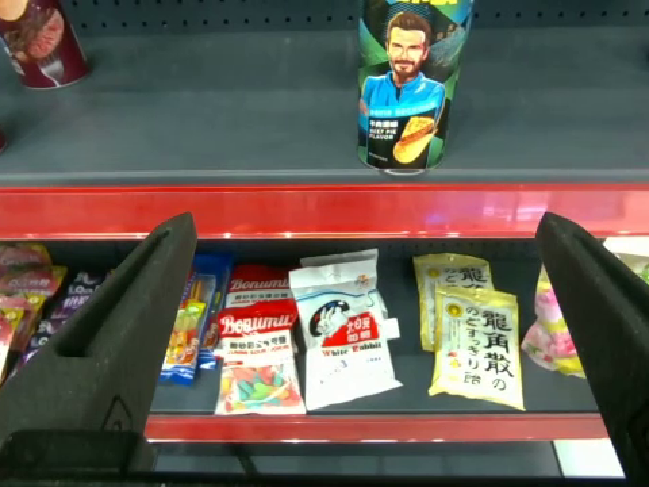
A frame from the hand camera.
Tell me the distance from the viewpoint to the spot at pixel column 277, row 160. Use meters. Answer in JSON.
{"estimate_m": 0.340}
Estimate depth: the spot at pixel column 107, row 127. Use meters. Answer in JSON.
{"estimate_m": 0.388}
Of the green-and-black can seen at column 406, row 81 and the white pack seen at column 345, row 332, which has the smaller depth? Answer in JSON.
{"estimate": "green-and-black can"}
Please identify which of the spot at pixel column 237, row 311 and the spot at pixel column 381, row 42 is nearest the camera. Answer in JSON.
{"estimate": "spot at pixel column 381, row 42"}
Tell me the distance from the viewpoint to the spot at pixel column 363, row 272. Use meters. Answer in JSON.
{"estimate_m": 0.731}
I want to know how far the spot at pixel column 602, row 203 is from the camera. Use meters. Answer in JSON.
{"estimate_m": 0.321}
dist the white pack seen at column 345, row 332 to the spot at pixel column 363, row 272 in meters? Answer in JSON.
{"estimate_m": 0.106}
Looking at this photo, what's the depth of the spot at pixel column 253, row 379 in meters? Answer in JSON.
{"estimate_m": 0.656}
